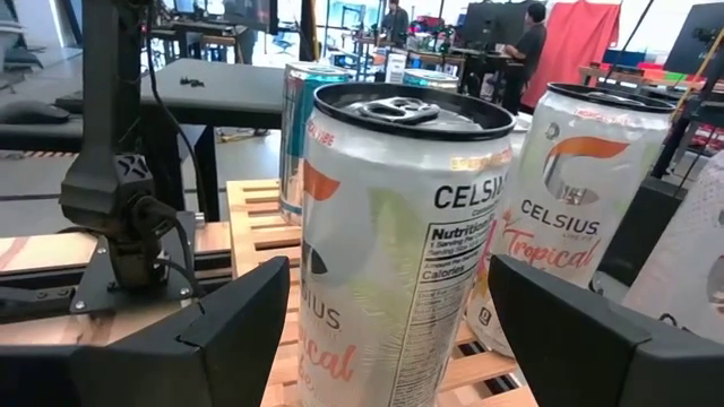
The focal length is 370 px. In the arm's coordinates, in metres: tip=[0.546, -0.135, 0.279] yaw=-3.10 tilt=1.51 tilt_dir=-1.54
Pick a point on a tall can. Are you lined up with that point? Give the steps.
Tall can: pixel (408, 152)
Going straight down, the gripper lands at: (393, 267)
Gap right in the picture: about -0.004 m
Gap up in the picture: about -0.014 m (measured parallel to the ground, though from here the point appears above the landing spot)
Picture right, in the arm's axes = (cos(yaw), sin(yaw)) = (cos(-3.10), sin(-3.10)) = (-0.999, -0.042)
Picture up, in the arm's axes = (-sin(yaw), cos(yaw)) = (0.042, -0.999)
Move = gap right * picture right + gap up * picture up = -0.004 * (-0.999, -0.042) + (-0.014) * (0.042, -0.999) = (0.003, 0.014) m
Goal = tip + move = (0.546, -0.135) + (0.003, 0.014) = (0.549, -0.121) m
Length of the move = sqrt(0.003^2 + 0.014^2) = 0.014 m
Lined up (within 0.02 m)? 0.014 < 0.02, so yes
